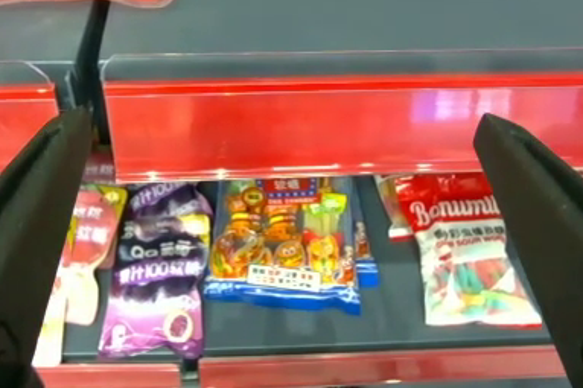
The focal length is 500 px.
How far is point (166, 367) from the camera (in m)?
0.468
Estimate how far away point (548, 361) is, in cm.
48.3
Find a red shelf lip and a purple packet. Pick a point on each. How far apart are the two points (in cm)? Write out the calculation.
Red shelf lip: at (484, 362), depth ≈ 47.8 cm
Purple packet: at (152, 315), depth ≈ 48.1 cm
Offset across the image ≈ 32.1 cm
Depth offset = 48.1 - 47.8 = 0.3 cm
Total distance = √(offset across the image² + depth offset²) = √(32.1² + 0.3²) = 32.1 cm
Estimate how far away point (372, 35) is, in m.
0.180
